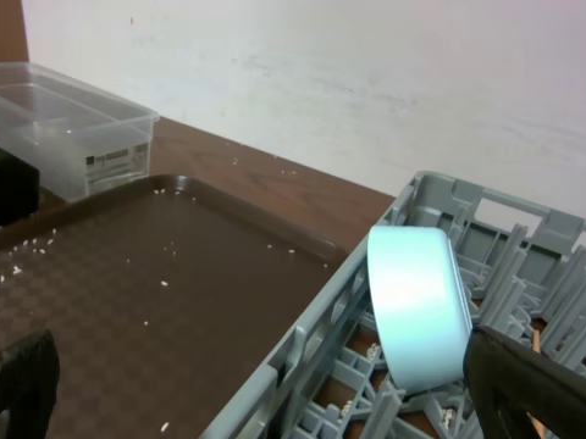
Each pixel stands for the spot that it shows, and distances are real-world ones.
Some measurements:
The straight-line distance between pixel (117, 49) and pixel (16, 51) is 12.6in.
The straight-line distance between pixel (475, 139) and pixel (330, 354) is 15.9in.
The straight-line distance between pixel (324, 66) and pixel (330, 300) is 18.3in.
